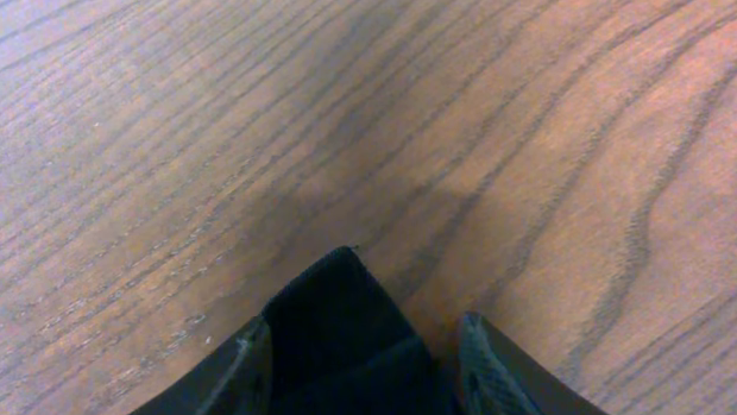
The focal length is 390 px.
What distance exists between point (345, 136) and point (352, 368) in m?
0.07

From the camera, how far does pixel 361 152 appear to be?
11.8cm

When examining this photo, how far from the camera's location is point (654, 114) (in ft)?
0.36

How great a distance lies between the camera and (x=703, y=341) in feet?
0.30

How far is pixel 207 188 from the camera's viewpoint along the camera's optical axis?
12.2 cm

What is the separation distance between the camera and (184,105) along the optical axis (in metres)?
0.13

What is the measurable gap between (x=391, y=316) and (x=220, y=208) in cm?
6.2

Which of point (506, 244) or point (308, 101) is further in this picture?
point (308, 101)

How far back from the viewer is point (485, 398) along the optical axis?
75mm

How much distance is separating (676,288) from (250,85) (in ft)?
0.45

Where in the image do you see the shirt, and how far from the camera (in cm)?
[338,290], 10.3 cm

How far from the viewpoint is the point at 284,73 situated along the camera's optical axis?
13.1cm

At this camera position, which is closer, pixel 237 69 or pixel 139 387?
pixel 139 387

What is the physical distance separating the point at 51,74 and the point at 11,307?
0.285 feet

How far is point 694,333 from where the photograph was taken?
0.09 metres

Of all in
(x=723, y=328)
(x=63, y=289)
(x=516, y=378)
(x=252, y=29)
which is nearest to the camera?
(x=516, y=378)

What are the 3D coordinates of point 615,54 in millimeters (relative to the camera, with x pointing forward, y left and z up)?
(117, -75, 47)

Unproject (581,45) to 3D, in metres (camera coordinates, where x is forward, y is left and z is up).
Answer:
(0.120, -0.066, 0.050)
